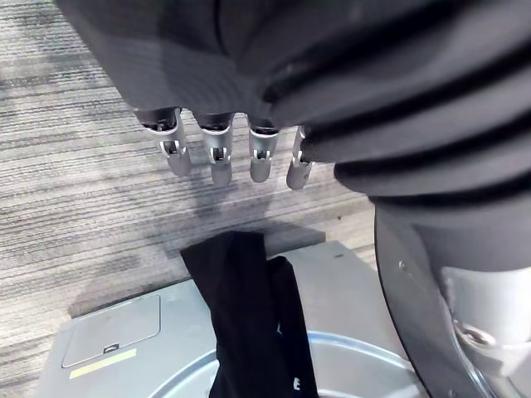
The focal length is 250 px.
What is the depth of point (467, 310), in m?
0.114
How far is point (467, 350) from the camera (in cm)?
13.7
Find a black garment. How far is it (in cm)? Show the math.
Location: (242, 318)
Endpoints: (213, 326), (301, 309)
Apparent size = sqrt((301 - 213)^2 + (326 - 309)^2) = 90 px
Real size ≈ 12.8 cm
Depth = focal length * real size / apparent size = 250 * 12.8 / 90 = 35.6 cm
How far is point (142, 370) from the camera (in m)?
0.326
